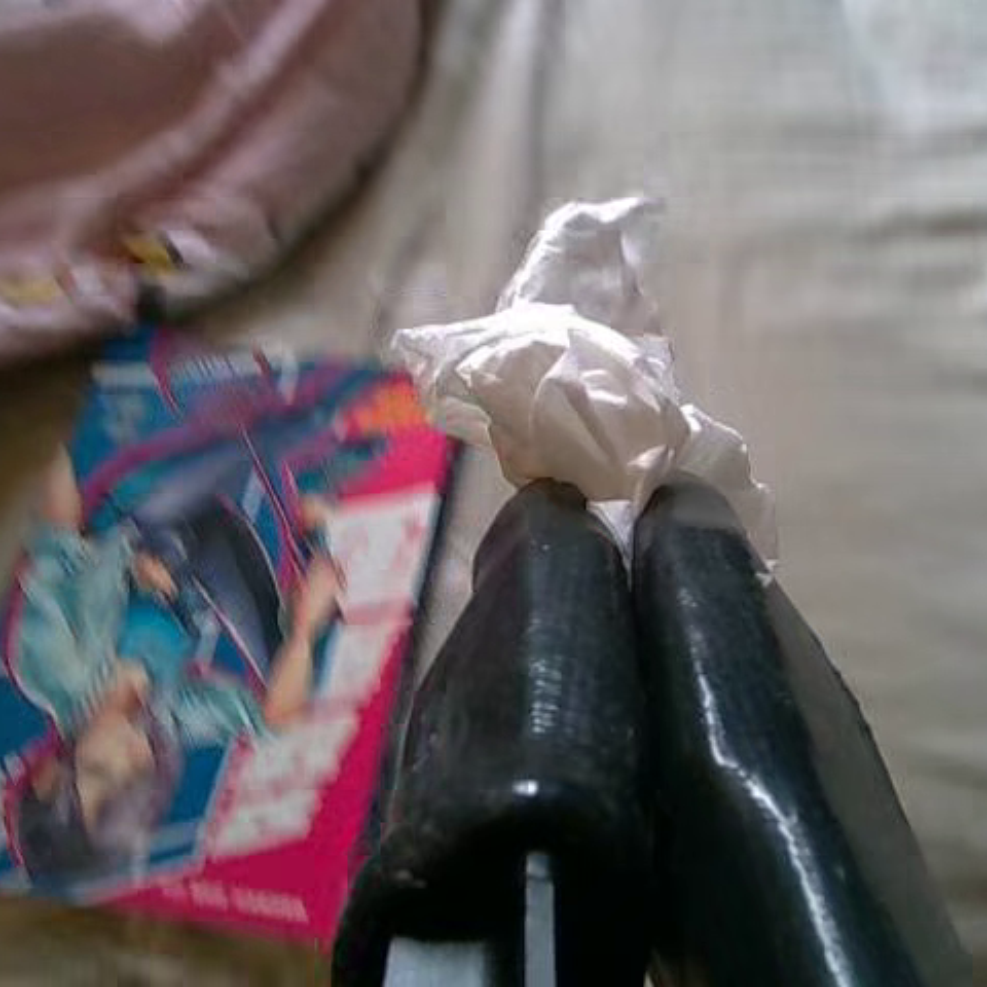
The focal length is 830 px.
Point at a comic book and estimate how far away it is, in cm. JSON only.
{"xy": [163, 741], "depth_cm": 27.9}
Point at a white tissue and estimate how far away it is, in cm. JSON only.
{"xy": [558, 381], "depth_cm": 9.1}
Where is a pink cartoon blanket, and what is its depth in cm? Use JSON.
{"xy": [114, 144], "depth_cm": 34.7}
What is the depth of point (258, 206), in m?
0.35
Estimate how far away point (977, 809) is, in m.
0.28
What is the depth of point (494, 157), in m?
0.39
